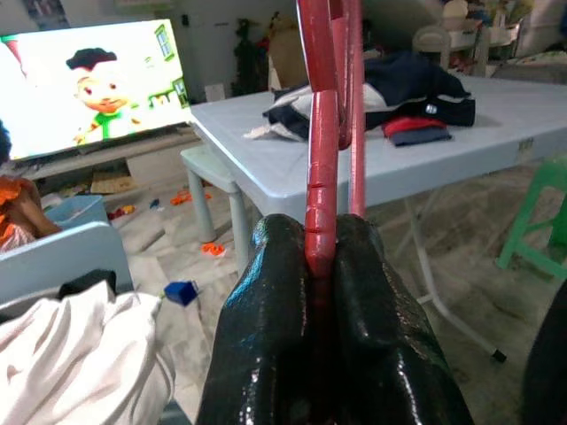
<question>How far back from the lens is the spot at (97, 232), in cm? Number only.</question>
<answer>61.0</answer>
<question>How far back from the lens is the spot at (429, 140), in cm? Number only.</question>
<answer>47.4</answer>
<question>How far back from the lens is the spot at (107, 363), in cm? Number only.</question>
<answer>36.5</answer>
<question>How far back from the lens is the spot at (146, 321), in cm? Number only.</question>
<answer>40.9</answer>
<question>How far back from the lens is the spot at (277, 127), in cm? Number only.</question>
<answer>57.5</answer>
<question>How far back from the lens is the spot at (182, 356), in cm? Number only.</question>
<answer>113.7</answer>
